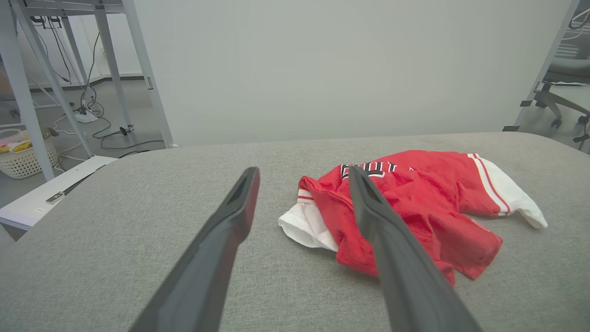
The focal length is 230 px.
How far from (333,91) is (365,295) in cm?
56.7

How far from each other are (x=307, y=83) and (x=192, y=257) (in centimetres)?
64.1

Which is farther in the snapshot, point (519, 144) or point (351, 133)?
point (351, 133)

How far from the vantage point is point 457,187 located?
11.89 inches

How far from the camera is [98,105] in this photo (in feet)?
6.14

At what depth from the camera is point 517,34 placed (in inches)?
23.76

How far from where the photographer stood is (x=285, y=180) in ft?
1.16

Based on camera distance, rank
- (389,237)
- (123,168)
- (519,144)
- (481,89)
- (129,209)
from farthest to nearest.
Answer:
(481,89), (519,144), (123,168), (129,209), (389,237)

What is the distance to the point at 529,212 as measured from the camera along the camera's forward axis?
0.888ft

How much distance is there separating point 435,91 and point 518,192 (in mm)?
471

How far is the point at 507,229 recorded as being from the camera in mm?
268

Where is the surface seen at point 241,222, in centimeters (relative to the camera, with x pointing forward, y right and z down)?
(7.9, -1.9, 2.3)

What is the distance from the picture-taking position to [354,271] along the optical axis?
22.7 centimetres

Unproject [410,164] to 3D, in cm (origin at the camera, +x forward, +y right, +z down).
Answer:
(33.6, 17.3, 0.8)

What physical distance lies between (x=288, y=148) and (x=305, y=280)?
0.28 meters

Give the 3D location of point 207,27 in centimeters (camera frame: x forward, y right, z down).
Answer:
(56.3, -22.2, -33.3)

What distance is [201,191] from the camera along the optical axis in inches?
13.08

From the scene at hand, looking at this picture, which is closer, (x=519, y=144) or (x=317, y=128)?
(x=519, y=144)

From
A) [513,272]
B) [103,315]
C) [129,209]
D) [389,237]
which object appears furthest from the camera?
[129,209]

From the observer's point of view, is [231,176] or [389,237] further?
[231,176]

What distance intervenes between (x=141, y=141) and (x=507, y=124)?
1723mm

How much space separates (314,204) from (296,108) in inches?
17.90

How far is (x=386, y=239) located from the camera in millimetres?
70
